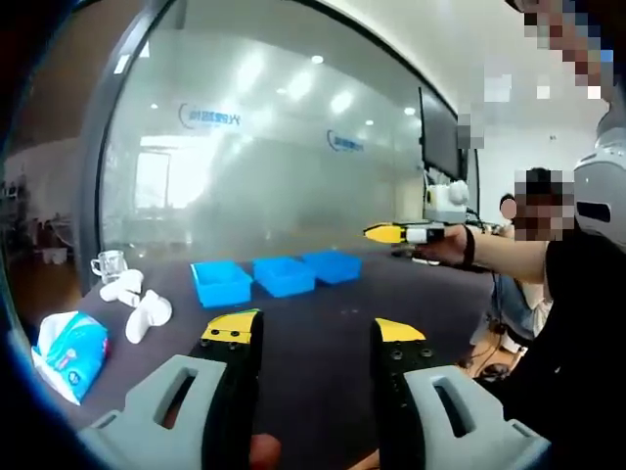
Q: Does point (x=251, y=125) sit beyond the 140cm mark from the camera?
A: No.
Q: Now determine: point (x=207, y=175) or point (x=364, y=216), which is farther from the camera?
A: Point (x=364, y=216).
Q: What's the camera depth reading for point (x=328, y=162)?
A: ~89.3cm.
